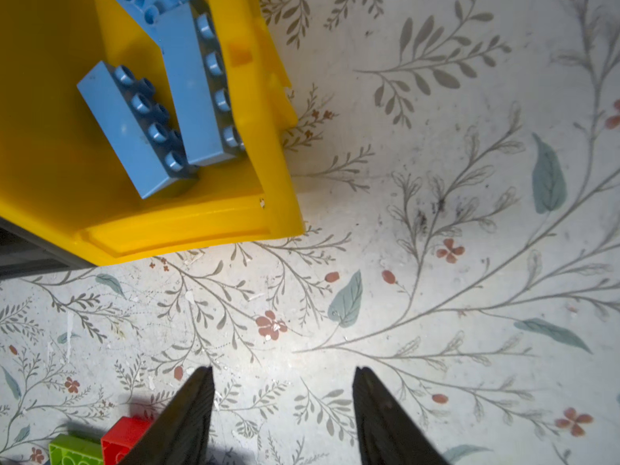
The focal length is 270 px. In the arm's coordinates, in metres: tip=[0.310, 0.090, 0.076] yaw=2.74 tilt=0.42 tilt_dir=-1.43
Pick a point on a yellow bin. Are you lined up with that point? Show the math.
Yellow bin: at (8, 53)
Spot straight below the gripper: (313, 308)
Gap right in the image ~ -0.122 m
Gap up in the image ~ 0.118 m
Image right, in the arm's axes = (cos(yaw), sin(yaw)) = (cos(2.74), sin(2.74)) = (-0.920, 0.391)
Image up, in the arm's axes = (-sin(yaw), cos(yaw)) = (-0.391, -0.920)
Move = gap right * image right + gap up * image up = -0.122 * (-0.920, 0.391) + 0.118 * (-0.391, -0.920) = (0.066, -0.156) m
Goal = tip + move = (0.310, 0.090) + (0.066, -0.156) = (0.376, -0.066) m
Length of the move = sqrt(0.066**2 + (-0.156)**2) = 0.169 m
Lined up (within 0.02 m)? 0.169 >= 0.02, so no
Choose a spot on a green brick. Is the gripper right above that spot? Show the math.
Green brick: at (74, 454)
Spot straight below the gripper: (313, 308)
Gap right in the image ~ -0.184 m
Gap up in the image ~ -0.125 m
Image right, in the arm's axes = (cos(yaw), sin(yaw)) = (cos(2.74), sin(2.74)) = (-0.920, 0.391)
Image up, in the arm's axes = (-sin(yaw), cos(yaw)) = (-0.391, -0.920)
Move = gap right * image right + gap up * image up = -0.184 * (-0.920, 0.391) + (-0.125) * (-0.391, -0.920) = (0.218, 0.043) m
Goal = tip + move = (0.310, 0.090) + (0.218, 0.043) = (0.528, 0.133) m
Length of the move = sqrt(0.218**2 + 0.043**2) = 0.222 m
Lined up (within 0.02 m)? 0.222 >= 0.02, so no
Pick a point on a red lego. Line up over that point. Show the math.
Red lego: at (124, 434)
Spot straight below the gripper: (313, 308)
Gap right in the image ~ -0.128 m
Gap up in the image ~ -0.091 m
Image right, in the arm's axes = (cos(yaw), sin(yaw)) = (cos(2.74), sin(2.74)) = (-0.920, 0.391)
Image up, in the arm's axes = (-sin(yaw), cos(yaw)) = (-0.391, -0.920)
Move = gap right * image right + gap up * image up = -0.128 * (-0.920, 0.391) + (-0.091) * (-0.391, -0.920) = (0.153, 0.034) m
Goal = tip + move = (0.310, 0.090) + (0.153, 0.034) = (0.463, 0.124) m
Length of the move = sqrt(0.153**2 + 0.034**2) = 0.157 m
Lined up already (within 0.02 m)? 0.157 >= 0.02, so no
